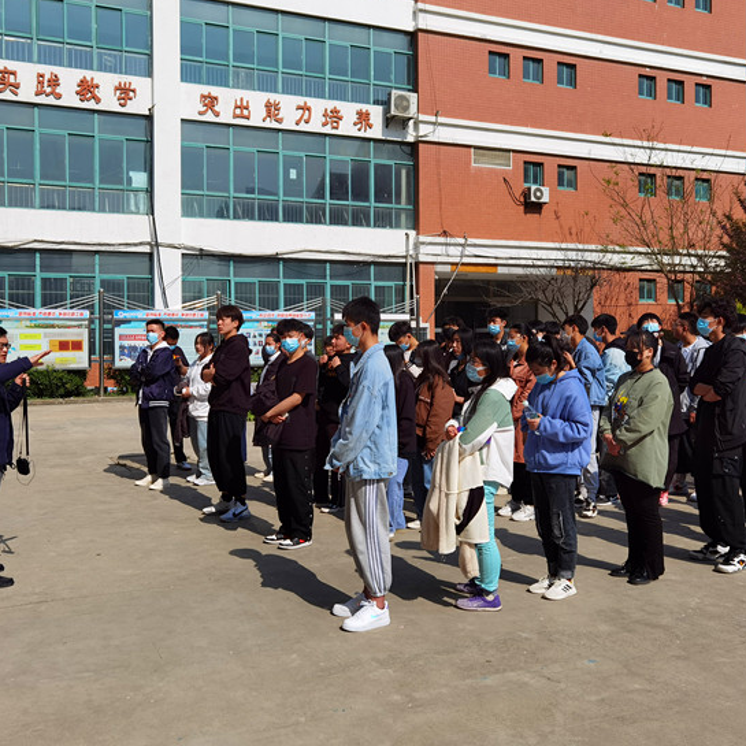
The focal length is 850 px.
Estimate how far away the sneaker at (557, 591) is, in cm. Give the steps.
Edge pixels: (542, 594), (577, 590)
Actual span parallel to the image plane ≈ 21.3 cm
Span in pixels = √((577 - 542)² + (594 - 590)²) = 35 px
Depth = focal length · actual span / span in pixels = 850 · 21.3 / 35 = 517.3 cm
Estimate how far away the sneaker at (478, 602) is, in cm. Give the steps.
Edge pixels: (455, 603), (501, 602)
Actual span parallel to the image plane ≈ 26.0 cm
Span in pixels = √((501 - 455)² + (603 - 602)²) = 46 px
Depth = focal length · actual span / span in pixels = 850 · 26.0 / 46 = 480.4 cm
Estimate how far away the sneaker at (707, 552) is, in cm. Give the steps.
Edge pixels: (690, 551), (724, 556)
Actual span parallel to the image plane ≈ 24.0 cm
Span in pixels = √((724 - 690)² + (556 - 551)²) = 34 px
Depth = focal length · actual span / span in pixels = 850 · 24.0 / 34 = 600.0 cm
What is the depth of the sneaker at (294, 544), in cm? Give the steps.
Edge pixels: (277, 544), (311, 543)
Actual span parallel to the image plane ≈ 25.7 cm
Span in pixels = √((311 - 277)² + (544 - 543)²) = 34 px
Depth = focal length · actual span / span in pixels = 850 · 25.7 / 34 = 642.5 cm
